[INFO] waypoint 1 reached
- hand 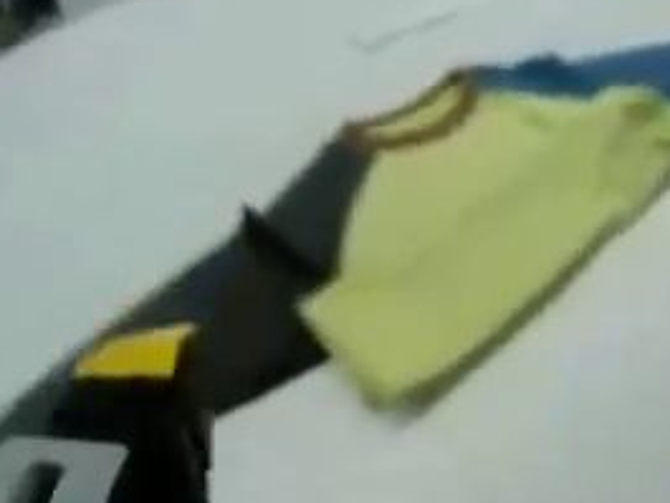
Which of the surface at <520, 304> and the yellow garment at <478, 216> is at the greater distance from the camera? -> the yellow garment at <478, 216>
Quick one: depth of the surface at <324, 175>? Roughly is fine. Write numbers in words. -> forty-five centimetres
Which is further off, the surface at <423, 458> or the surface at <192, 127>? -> the surface at <192, 127>
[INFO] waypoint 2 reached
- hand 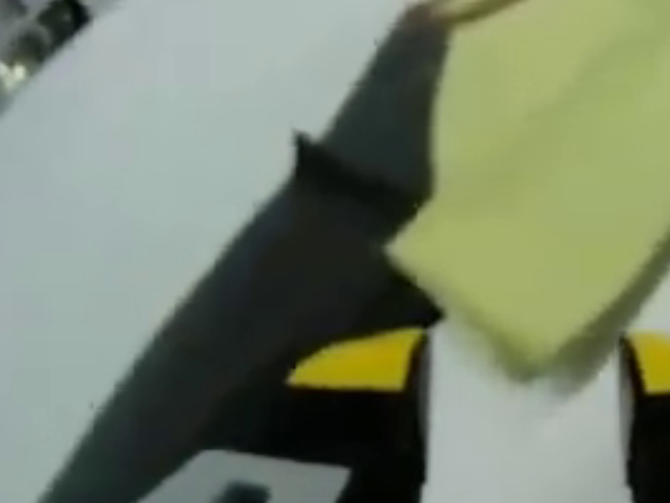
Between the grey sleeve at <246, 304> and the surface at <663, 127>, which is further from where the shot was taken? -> the grey sleeve at <246, 304>
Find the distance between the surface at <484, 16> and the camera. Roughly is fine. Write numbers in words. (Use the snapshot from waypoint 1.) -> fifty-nine centimetres
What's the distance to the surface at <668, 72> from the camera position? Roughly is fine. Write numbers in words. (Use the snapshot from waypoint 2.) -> twenty-one centimetres
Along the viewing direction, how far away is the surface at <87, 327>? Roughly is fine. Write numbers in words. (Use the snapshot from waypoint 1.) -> forty centimetres
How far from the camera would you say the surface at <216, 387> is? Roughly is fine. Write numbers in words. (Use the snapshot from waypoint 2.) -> twenty-seven centimetres
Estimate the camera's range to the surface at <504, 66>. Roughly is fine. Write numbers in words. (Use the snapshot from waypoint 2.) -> twenty-eight centimetres
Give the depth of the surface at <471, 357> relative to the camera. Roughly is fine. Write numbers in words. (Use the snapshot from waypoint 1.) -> thirty centimetres
